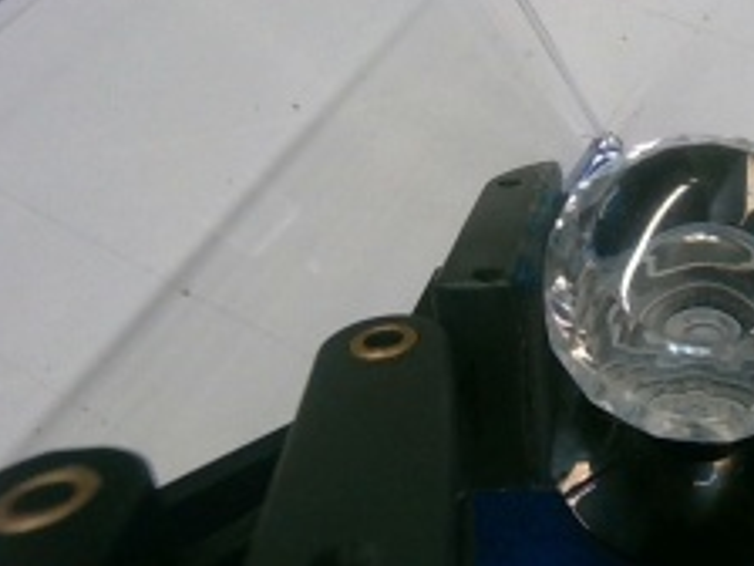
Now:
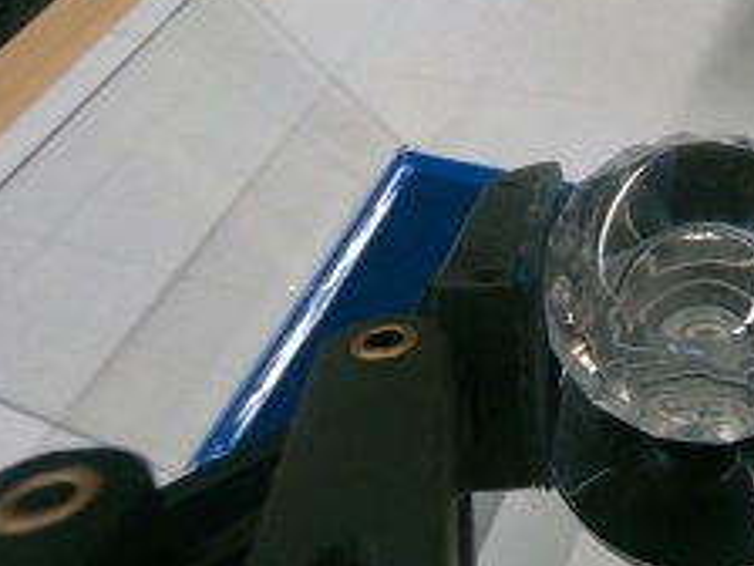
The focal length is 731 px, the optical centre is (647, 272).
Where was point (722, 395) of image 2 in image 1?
moved
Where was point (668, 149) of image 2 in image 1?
moved
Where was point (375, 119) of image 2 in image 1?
[528, 58]
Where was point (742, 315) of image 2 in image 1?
moved
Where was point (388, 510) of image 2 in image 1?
on the gripper
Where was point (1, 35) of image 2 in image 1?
out of view
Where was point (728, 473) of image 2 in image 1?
moved
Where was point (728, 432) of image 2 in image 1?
moved
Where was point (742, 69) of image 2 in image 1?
out of view
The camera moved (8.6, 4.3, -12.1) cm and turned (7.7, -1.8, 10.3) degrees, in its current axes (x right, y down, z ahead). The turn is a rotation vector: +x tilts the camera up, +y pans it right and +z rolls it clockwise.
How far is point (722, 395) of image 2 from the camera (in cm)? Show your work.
Match in image 1: it moved, so can't triangulate
Depth by eye ≈ 8.9 cm
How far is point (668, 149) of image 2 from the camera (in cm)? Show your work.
Match in image 1: it moved, so can't triangulate
Depth by eye ≈ 10.3 cm
